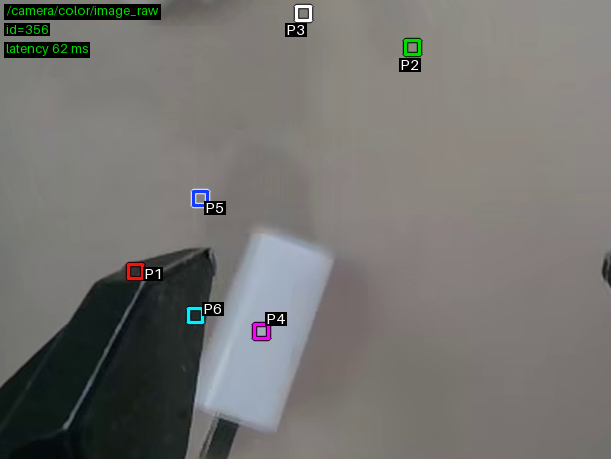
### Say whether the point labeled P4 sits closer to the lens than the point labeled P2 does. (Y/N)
Y

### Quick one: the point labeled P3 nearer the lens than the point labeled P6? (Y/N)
N

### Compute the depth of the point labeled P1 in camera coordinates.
0.084 m

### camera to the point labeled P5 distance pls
0.193 m

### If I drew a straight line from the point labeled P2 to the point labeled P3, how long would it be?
0.038 m

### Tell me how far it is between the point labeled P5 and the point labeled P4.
0.051 m

